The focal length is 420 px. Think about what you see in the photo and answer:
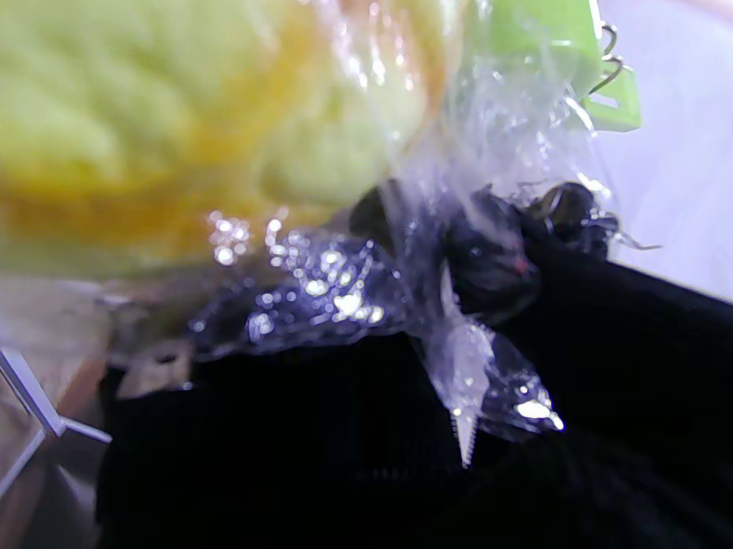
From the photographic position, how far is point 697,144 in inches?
25.81

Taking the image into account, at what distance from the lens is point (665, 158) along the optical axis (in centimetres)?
63.8

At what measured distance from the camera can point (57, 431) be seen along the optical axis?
1.253 ft

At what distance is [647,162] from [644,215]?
0.096m

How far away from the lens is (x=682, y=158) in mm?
643

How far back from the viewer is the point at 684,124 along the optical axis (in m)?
0.663

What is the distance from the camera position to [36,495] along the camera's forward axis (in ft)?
1.228

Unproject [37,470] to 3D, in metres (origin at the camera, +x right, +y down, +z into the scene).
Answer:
(-0.299, 0.179, 0.380)

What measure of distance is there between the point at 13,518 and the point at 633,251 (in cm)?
75.9

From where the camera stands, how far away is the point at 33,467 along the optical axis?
0.380m

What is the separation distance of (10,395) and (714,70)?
1063 millimetres

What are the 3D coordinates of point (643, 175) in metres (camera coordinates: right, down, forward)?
(0.419, -0.149, 0.621)

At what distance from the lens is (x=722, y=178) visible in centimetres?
64.3

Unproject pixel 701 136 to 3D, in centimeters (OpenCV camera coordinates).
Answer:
(54.3, -22.3, 66.1)

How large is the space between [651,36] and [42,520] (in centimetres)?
106.4

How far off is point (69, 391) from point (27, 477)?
0.258 ft

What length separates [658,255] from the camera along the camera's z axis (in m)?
0.582
